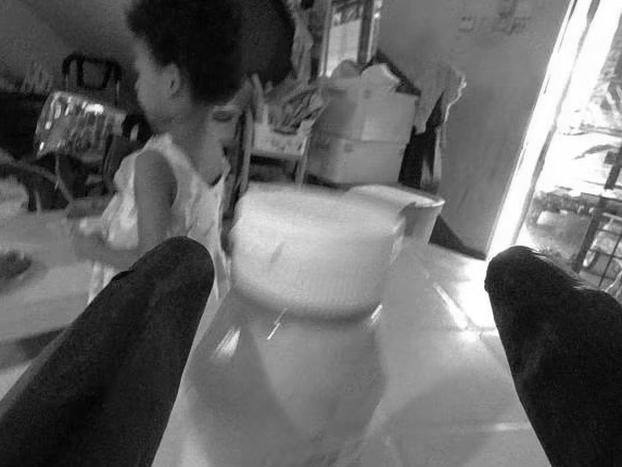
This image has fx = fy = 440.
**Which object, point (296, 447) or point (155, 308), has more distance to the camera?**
Point (296, 447) is further away.

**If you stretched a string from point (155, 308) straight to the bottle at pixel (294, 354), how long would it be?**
It comes to 1.2 in.

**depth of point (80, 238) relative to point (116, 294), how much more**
My estimate is 28.6 in.

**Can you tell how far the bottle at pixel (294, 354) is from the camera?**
Roughly 3.5 in.

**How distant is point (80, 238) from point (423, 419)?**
My estimate is 28.9 in.

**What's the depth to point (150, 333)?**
Around 2.7 in.

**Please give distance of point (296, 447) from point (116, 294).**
Looks like 2.0 in.

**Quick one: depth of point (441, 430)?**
9.9 in from the camera.

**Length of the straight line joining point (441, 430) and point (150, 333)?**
It's about 9.1 in.

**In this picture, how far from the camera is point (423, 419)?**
Point (423, 419) sits about 10.2 in away.

